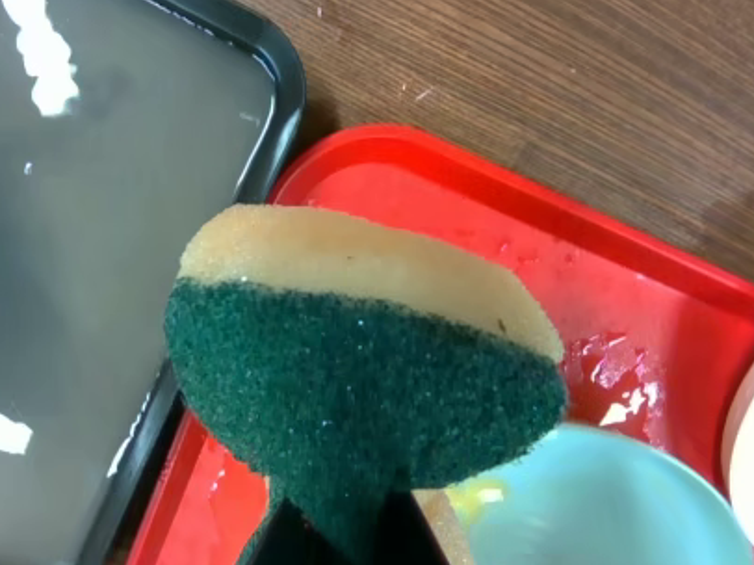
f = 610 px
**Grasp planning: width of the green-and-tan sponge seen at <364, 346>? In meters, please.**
0.053

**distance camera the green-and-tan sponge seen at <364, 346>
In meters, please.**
0.080

